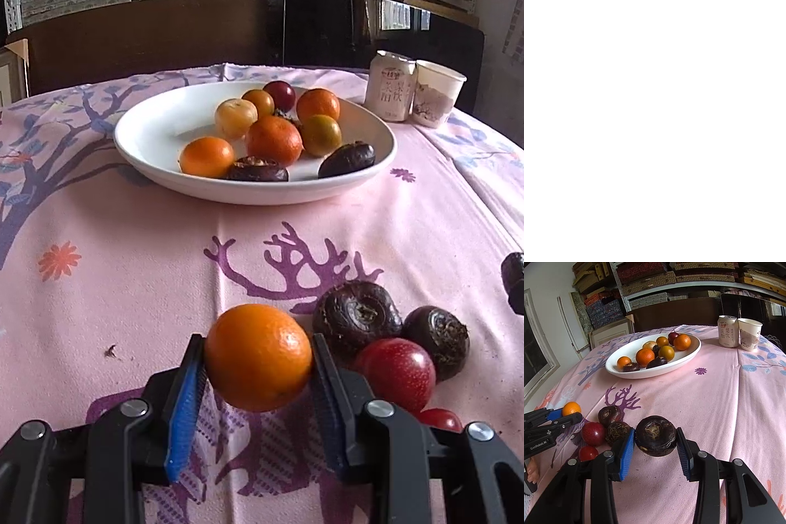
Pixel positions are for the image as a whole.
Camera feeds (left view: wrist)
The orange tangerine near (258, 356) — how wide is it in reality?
0.034 m.
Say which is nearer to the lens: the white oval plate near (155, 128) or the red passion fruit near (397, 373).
The red passion fruit.
